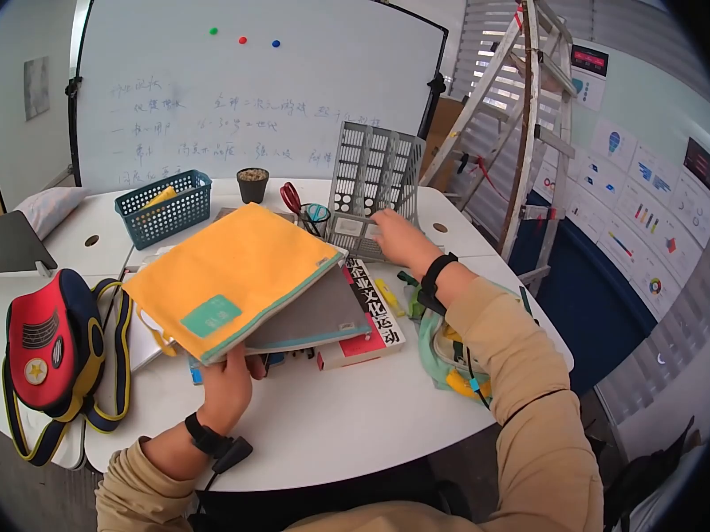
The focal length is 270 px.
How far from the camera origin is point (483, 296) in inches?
14.77

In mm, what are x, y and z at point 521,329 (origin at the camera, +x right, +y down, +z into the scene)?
(232, 88, 320)

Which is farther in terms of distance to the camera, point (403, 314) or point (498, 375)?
point (403, 314)

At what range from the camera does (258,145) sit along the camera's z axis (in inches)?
36.74

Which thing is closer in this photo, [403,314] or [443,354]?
[443,354]

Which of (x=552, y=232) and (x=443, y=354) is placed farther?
(x=552, y=232)

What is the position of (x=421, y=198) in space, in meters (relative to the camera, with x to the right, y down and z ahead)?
(0.282, -0.282, 1.094)

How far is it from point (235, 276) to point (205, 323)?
0.10 meters

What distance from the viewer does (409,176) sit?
81.2cm

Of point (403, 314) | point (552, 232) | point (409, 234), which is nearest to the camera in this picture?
point (409, 234)

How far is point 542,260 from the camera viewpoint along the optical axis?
123.0 cm

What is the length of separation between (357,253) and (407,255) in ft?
0.74

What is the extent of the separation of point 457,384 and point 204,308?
17.51 inches

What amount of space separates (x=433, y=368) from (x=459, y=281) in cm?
20.8

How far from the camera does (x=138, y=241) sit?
0.57 m

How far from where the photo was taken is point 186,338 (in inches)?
10.61

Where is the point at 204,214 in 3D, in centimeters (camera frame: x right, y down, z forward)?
(-45.0, -15.4, 71.9)

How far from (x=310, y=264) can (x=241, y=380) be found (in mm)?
224

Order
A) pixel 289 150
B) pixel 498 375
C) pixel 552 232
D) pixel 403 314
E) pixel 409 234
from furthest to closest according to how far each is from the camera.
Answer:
1. pixel 552 232
2. pixel 289 150
3. pixel 403 314
4. pixel 409 234
5. pixel 498 375

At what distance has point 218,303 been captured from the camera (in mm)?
334

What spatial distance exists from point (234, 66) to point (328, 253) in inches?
31.84

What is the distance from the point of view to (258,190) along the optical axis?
0.84 metres

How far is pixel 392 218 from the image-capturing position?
0.54 meters
